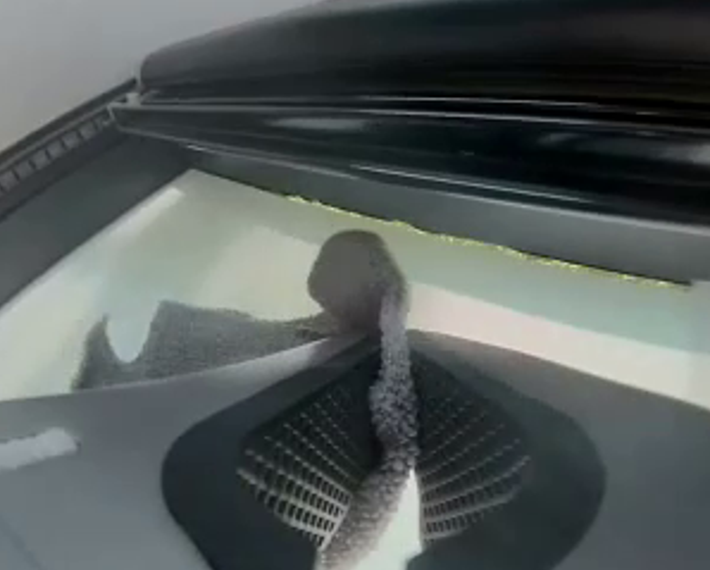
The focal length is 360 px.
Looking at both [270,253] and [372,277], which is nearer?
[372,277]

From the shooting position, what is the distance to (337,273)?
5.31 inches

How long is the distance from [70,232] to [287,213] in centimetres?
20.5

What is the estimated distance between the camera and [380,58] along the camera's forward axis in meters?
0.128

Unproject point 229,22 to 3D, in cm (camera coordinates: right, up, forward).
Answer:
(-17.4, 31.9, 37.0)

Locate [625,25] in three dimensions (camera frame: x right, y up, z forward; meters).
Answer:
(0.080, 0.071, 0.068)

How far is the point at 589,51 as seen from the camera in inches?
3.13

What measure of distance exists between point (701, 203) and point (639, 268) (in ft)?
0.236

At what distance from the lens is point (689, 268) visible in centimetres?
11.1

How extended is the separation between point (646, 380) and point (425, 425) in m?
0.082

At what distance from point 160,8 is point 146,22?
0.081 feet

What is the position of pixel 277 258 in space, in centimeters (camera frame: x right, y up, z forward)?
(-4.7, 1.5, 22.1)

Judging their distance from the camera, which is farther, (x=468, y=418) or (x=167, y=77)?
(x=167, y=77)

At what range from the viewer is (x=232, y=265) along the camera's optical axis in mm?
230

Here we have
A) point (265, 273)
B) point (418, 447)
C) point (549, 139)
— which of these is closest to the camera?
point (549, 139)

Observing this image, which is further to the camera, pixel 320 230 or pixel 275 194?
pixel 275 194

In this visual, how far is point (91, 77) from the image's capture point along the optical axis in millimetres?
294

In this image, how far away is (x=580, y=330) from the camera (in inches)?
5.22

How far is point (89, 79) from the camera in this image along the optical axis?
29.3cm

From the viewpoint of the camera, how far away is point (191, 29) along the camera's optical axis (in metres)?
0.342

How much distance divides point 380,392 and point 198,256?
184mm

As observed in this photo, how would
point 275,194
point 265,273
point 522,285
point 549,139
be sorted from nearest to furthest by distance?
point 549,139, point 522,285, point 265,273, point 275,194

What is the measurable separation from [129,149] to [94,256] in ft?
0.321
